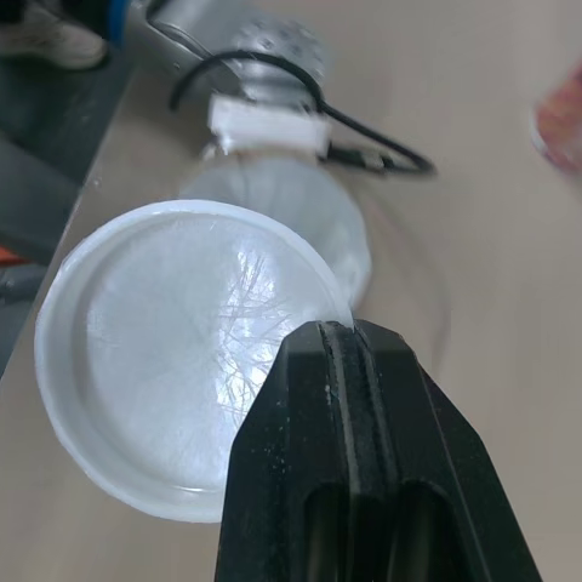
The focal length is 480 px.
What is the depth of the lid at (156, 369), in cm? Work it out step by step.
Physical size ≈ 6.8 cm
Opposite edges: (86, 473), (261, 215)
Size in pixels = √((261 - 86)² + (473 - 215)²) = 312 px
Distance = focal length × physical size / size in pixels = 480 × 6.8 / 312 = 10.5 cm
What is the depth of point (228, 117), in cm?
18.0
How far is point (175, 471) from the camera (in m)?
0.107
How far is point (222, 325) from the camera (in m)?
0.113
